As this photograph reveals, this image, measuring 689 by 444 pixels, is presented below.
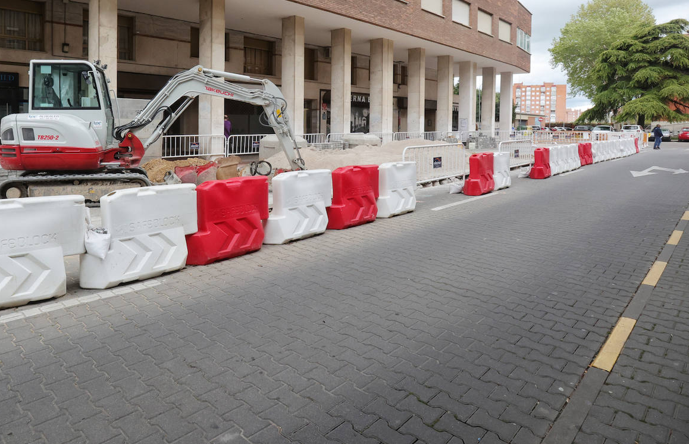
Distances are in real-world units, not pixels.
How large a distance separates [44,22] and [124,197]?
1794 cm

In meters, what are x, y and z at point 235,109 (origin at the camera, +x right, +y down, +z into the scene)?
(-5.55, -5.77, 27.01)

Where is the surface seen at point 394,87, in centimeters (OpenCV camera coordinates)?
(360, -976, 3865)

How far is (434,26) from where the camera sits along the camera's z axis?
2965 cm

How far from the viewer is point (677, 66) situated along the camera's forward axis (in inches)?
2303

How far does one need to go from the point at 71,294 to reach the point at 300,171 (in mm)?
3673

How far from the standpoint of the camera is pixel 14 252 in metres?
5.08

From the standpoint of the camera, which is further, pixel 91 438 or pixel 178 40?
pixel 178 40

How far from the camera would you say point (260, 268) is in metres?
6.61

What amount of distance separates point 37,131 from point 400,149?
46.7 feet

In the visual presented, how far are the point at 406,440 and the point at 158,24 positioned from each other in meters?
23.8

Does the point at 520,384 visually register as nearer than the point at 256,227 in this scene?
Yes

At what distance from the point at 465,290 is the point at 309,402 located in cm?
283

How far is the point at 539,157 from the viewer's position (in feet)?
57.4

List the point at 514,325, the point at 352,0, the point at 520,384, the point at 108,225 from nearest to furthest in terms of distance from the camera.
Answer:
the point at 520,384 → the point at 514,325 → the point at 108,225 → the point at 352,0

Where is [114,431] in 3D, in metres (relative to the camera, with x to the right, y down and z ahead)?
(-1.31, 1.19, 3.04)

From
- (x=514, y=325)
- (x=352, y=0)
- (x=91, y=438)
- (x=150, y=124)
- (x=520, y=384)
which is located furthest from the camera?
(x=352, y=0)

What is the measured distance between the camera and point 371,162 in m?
18.6

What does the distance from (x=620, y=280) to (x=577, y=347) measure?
2288 mm

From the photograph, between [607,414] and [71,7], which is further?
[71,7]

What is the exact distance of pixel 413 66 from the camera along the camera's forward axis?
3199cm

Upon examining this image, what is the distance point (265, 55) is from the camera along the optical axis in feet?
91.7

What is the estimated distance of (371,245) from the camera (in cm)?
793
